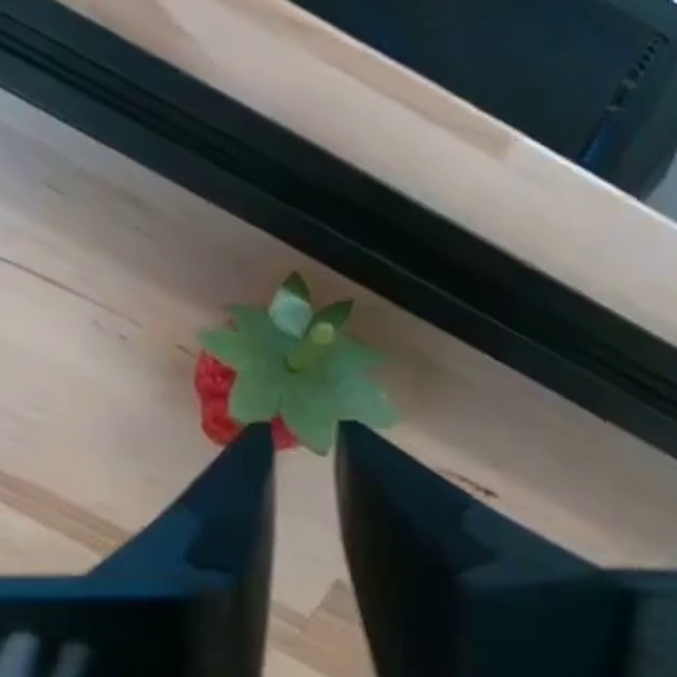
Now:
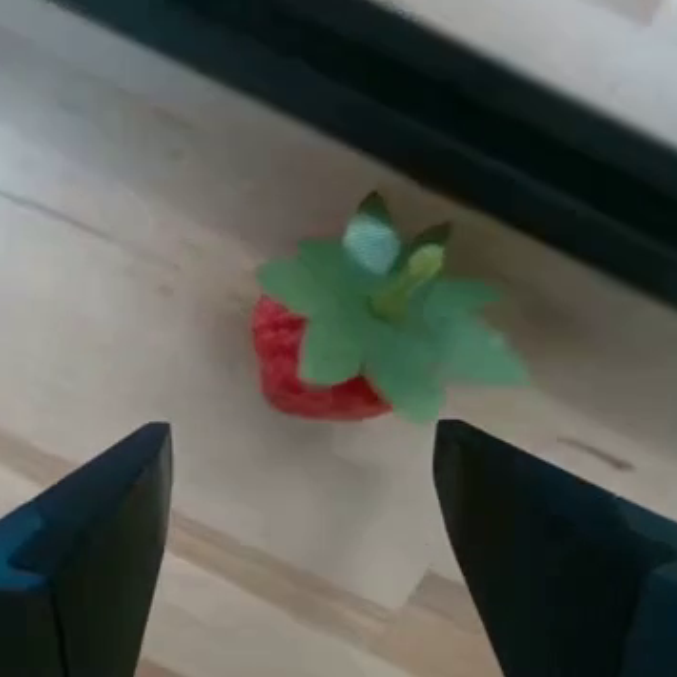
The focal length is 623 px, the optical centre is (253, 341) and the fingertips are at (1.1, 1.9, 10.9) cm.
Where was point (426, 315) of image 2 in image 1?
[329, 371]
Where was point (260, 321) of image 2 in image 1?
[201, 369]
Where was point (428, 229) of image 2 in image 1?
[334, 303]
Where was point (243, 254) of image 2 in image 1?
[187, 312]
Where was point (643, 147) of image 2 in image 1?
[491, 252]
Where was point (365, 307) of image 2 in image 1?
[282, 363]
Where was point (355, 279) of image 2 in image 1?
[276, 340]
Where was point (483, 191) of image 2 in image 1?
[375, 276]
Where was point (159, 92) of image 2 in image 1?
[126, 183]
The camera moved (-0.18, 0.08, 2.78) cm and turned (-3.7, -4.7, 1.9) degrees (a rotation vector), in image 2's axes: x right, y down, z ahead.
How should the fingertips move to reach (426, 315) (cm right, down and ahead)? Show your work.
Match in image 1: (329, 371)
Lens distortion: small
With the camera's turn undone = (329, 371) rotated by (3.7, 4.7, -1.9) degrees = (382, 327)
Shift in x = 382 − 426 = -44 px
Pixels from centre = 382 − 253 = 129 px
Depth = (focal length × move right − pixels from centre × move ahead) / shift = (623 × (-0.18) − 129 × 2.78) / (-44) = (-112.14 − 358.62) / (-44) = -470.76 / (-44) = 10.7 cm
Right of the camera = (x − centre x) × depth / focal length = (426 − 253) × 10.7 / 623 = 3.0 cm
Down from the camera = (y − centre y) × depth / focal length = (315 − 341) × 10.7 / 623 = -0.4 cm
Offset = (right, down, depth) − fingertips = (3.0, -0.4, 10.7) − (1.1, 1.9, 10.9) = (1.9, -2.3, -0.2) cm
Between the fingers? no
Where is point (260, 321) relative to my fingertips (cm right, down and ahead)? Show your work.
Match in image 1: (201, 369)
Lens distortion: small
With the camera's turn undone = (201, 369) rotated by (3.7, 4.7, -1.9) degrees = (253, 330)
Shift in y = 330 − 321 = 9 px, too small to triangulate
Depth ≈ 11.6 cm
Right of the camera = (x − centre x) × depth / focal length = (260 − 253) × 11.6 / 623 = 0.1 cm
Down from the camera = (y − centre y) × depth / focal length = (321 − 341) × 11.6 / 623 = -0.4 cm
Offset = (right, down, depth) − fingertips = (0.1, -0.4, 11.6) − (1.1, 1.9, 10.9) = (-1.0, -2.3, 0.7) cm
Between the fingers? no
